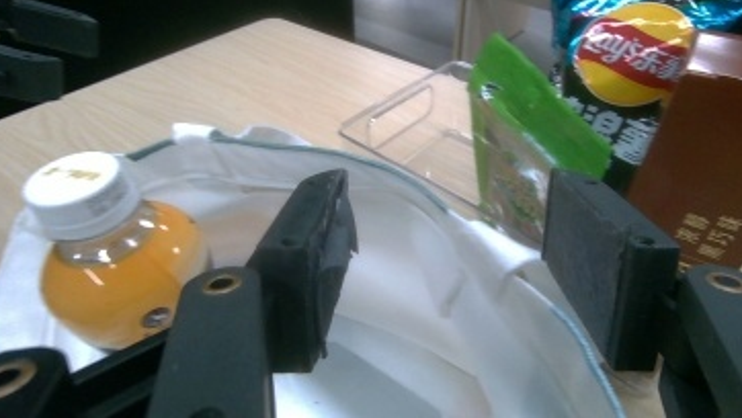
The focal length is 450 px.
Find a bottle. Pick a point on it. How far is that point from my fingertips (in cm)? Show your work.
Where the fingertips would meet: at (442, 199), depth: about 11.2 cm
Bottle: at (128, 253), depth: about 16.6 cm
Ahead = object depth - fingertip depth = 16.6 - 11.2 = 5.4 cm
Right of the fingertips: about -11.3 cm
Down from the fingertips: about 2.3 cm
Distance = sqrt(ahead^2 + right^2 + down^2) = sqrt(5.4^2 + (-11.3)^2 + 2.3^2) = 12.7 cm
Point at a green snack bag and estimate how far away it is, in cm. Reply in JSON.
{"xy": [536, 140], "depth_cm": 22.6}
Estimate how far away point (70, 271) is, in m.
0.162
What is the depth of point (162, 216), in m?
0.183
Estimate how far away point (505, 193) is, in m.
0.300
